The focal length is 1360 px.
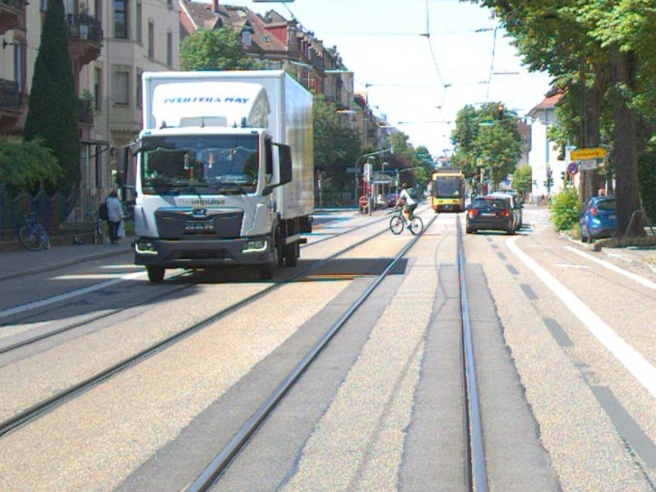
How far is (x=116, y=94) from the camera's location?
6841 cm

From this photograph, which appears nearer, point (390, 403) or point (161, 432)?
point (161, 432)

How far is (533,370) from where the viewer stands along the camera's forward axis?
11.3m

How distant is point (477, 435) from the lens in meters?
8.56

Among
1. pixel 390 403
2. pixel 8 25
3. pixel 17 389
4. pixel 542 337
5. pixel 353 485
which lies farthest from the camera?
pixel 8 25

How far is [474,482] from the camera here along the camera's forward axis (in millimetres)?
7153

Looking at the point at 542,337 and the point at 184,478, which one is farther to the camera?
the point at 542,337

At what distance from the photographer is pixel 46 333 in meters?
15.2

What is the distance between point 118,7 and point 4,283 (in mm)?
47912

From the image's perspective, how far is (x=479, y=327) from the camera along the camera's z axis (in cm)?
1482

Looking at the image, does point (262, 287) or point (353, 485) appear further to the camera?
point (262, 287)

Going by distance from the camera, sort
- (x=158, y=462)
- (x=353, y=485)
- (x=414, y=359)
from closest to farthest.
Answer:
(x=353, y=485) < (x=158, y=462) < (x=414, y=359)

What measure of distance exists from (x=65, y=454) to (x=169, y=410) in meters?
1.56

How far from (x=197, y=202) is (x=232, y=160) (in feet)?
5.81

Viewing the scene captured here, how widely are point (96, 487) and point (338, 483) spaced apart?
1.24 m

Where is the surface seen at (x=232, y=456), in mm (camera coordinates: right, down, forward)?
(-542, 1157, 8059)

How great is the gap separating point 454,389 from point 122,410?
97.4 inches

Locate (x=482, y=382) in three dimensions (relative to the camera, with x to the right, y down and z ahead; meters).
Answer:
(1.19, 1.01, 10.48)

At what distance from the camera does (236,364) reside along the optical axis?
12.0m

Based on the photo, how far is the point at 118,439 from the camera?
28.2 ft

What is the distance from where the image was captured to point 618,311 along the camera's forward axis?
1689 centimetres

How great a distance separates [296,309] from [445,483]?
34.7ft

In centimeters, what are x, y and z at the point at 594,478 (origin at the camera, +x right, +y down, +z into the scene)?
(139, 117, 707)
